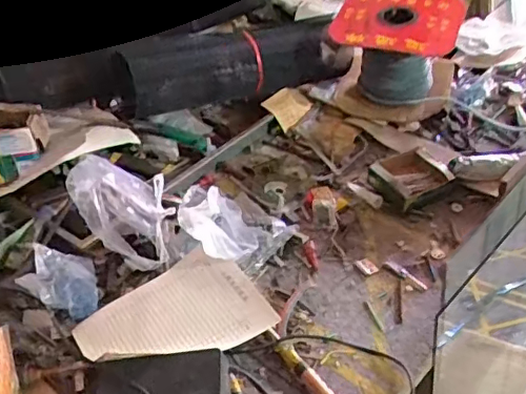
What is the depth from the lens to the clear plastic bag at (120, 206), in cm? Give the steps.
Edge pixels: (80, 159), (165, 264)
Real span across the view ≈ 22.3 cm
Apparent span = √((165 − 80)² + (264 − 159)²) = 135 px
Focal length ≈ 590 px
Depth = focal length × real span ÷ apparent span = 590 × 22.3 ÷ 135 = 97.5 cm
